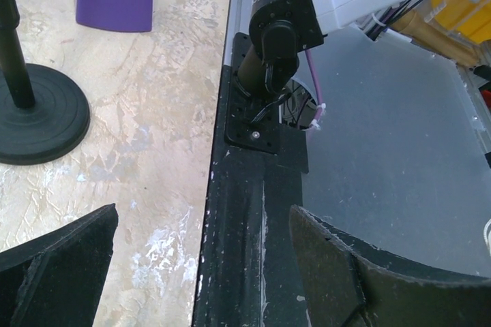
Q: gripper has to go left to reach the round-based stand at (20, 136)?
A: Yes.
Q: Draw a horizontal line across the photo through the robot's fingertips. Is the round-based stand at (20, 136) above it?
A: Yes.
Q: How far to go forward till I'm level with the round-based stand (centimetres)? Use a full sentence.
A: The gripper's remaining advance to be level with the round-based stand is 11 cm.
